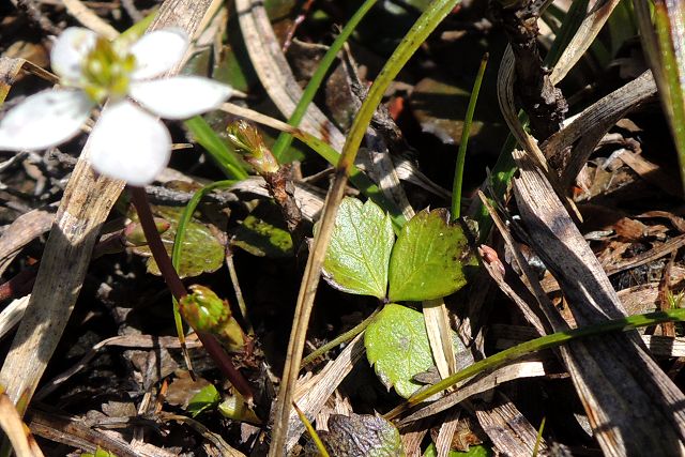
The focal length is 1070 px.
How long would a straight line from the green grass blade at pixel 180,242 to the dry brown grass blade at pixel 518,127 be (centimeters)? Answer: 3.4cm
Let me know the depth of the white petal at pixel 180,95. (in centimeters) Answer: 8.0cm
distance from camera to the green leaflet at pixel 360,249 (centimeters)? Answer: 10.3cm
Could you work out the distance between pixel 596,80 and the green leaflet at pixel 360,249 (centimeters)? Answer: 3.4cm
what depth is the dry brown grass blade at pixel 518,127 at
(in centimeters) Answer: 10.0cm
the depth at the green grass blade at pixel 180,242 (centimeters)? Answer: 10.2cm
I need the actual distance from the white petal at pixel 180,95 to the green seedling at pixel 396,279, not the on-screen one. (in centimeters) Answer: 3.1cm
